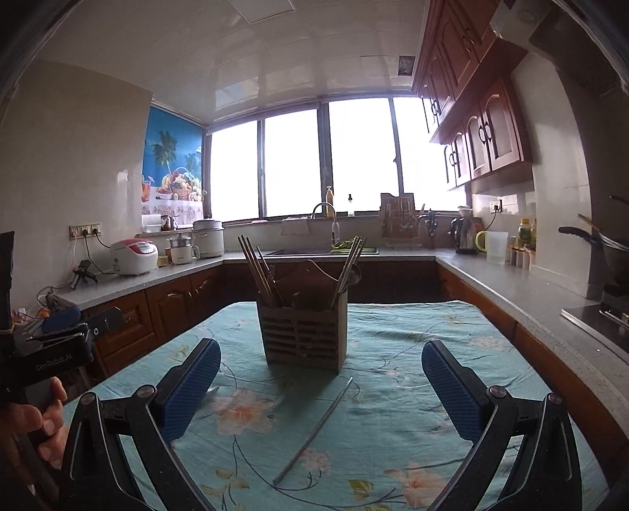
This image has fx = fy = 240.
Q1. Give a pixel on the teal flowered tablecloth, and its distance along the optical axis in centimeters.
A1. (393, 353), 40.3 cm

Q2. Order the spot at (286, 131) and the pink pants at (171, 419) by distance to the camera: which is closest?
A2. This photo doesn't show any pink pants.

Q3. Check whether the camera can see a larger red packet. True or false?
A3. False

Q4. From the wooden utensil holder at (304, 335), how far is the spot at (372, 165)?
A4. Around 200.9 cm, point to point.

